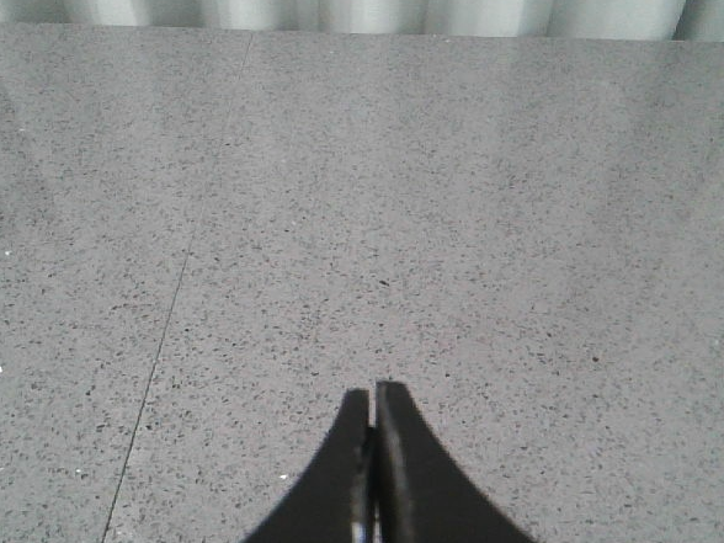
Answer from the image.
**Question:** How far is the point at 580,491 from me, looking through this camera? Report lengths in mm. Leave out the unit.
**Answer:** 279

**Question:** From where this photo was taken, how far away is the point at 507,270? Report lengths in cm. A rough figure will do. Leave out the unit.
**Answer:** 38

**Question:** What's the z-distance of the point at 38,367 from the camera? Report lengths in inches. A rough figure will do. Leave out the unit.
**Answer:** 13

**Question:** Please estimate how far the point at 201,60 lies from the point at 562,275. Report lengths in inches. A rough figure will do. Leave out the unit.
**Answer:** 16

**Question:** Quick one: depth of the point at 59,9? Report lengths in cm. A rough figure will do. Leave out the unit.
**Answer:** 63

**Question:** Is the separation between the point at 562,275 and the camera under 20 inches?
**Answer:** yes

